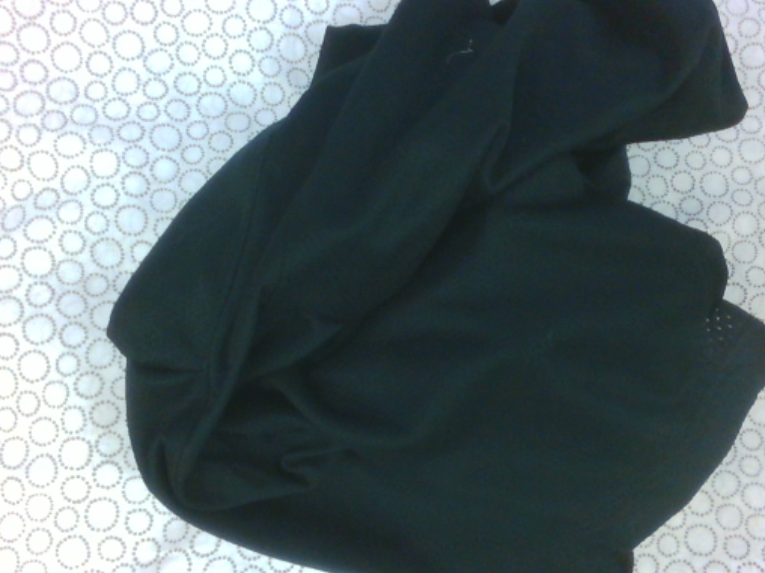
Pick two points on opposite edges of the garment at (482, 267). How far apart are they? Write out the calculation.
True span ~ 26.4 cm
Edge pixels: (273, 125), (733, 439)
Span in pixels = sqrt((733 - 273)**2 + (439 - 125)**2) = 557 px
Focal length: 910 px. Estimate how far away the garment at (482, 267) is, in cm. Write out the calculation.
Depth = focal length * true span / span in pixels = 910 * 26.4 / 557 = 43.1 cm
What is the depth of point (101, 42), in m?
0.518
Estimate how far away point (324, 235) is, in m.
0.396
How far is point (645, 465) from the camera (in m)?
0.434
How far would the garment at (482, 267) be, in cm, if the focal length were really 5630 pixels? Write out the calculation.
Depth = focal length * true span / span in pixels = 5630 * 26.4 / 557 = 266.8 cm
